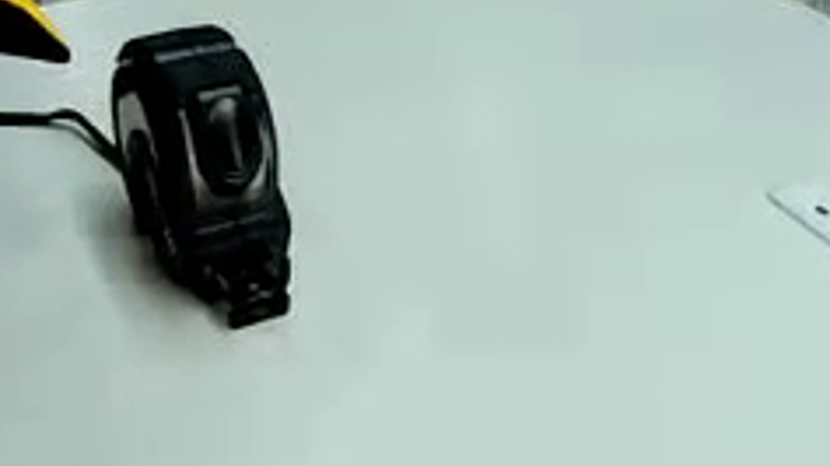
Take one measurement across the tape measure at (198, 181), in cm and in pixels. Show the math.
Physical span ≈ 10.2 cm
Opposite edges: (175, 28), (218, 309)
Span in pixels = √((218 − 175)² + (309 − 28)²) = 284 px
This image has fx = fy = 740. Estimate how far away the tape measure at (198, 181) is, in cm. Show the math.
Distance from the camera = focal length × physical span ÷ span in pixels = 740 × 10.2 ÷ 284 = 26.6 cm
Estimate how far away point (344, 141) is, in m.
0.35
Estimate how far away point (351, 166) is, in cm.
32.9
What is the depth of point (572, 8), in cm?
54.3
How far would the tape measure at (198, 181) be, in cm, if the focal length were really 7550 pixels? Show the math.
Distance from the camera = focal length × physical span ÷ span in pixels = 7550 × 10.2 ÷ 284 = 271.2 cm
